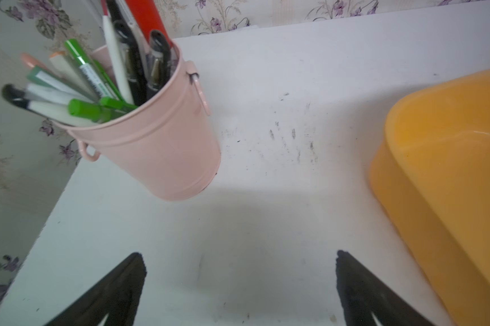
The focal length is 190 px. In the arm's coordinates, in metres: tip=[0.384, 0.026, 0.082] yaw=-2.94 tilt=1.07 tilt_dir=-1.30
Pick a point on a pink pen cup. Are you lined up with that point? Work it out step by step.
Pink pen cup: at (163, 151)
Going straight down, the gripper lands at: (256, 273)
Offset right in the image ≈ -0.061 m
Offset up in the image ≈ 0.072 m
Image right, in the arm's axes = (cos(yaw), sin(yaw)) = (cos(-2.94), sin(-2.94)) = (-0.980, -0.200)
Image up, in the arm's axes = (-sin(yaw), cos(yaw)) = (0.200, -0.980)
Move = offset right × image right + offset up × image up = -0.061 × (-0.980, -0.200) + 0.072 × (0.200, -0.980) = (0.074, -0.058) m
Target = tip + move = (0.384, 0.026) + (0.074, -0.058) = (0.458, -0.032) m
Length of the move = √(0.074² + (-0.058)²) = 0.094 m
Lined up (within 0.02 m)? 0.094 ≥ 0.02, so no
